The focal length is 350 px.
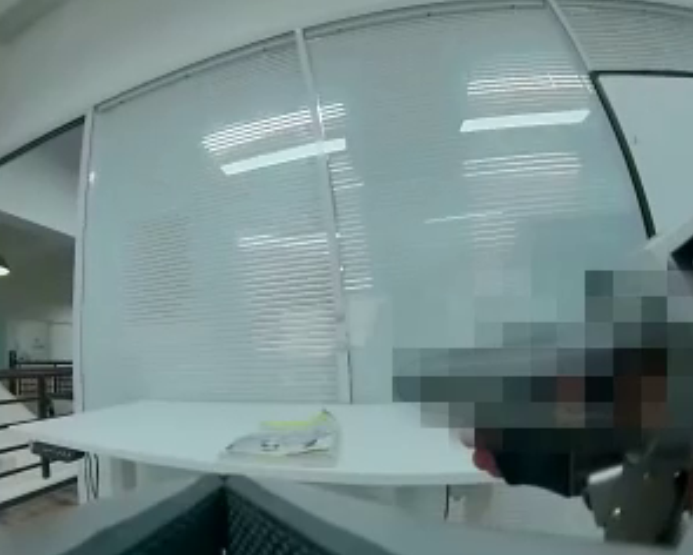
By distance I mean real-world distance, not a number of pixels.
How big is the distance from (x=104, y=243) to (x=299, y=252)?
0.849 metres

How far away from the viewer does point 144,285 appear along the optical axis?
1198 millimetres

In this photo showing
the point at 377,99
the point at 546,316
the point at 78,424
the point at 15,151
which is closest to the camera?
the point at 78,424

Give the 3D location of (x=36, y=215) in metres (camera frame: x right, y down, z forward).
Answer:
(-2.215, -0.517, 1.917)

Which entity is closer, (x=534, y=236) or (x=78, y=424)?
(x=78, y=424)

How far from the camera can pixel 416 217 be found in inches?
46.22

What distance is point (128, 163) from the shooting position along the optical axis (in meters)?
1.311

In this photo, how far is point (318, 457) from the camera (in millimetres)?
526

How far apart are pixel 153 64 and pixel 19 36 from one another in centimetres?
159.7

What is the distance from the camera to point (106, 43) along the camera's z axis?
1.457 m

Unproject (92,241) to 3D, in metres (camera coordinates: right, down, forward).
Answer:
(-1.069, -0.177, 1.253)

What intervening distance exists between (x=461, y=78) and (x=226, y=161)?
0.913 meters

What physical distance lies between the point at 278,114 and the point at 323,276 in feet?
2.148

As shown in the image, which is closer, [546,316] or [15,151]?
[546,316]

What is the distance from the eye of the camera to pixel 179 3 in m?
1.453

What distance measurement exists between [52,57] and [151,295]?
1809 millimetres

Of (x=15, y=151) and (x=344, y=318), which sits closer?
(x=344, y=318)

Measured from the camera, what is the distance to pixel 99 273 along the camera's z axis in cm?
122.0

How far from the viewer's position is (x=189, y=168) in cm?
127.8

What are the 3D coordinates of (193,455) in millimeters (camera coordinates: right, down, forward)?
(-241, 305, 517)

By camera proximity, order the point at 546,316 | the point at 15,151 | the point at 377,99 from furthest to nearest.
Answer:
the point at 15,151, the point at 377,99, the point at 546,316

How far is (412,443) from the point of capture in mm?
640

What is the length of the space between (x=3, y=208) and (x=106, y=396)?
1731 mm
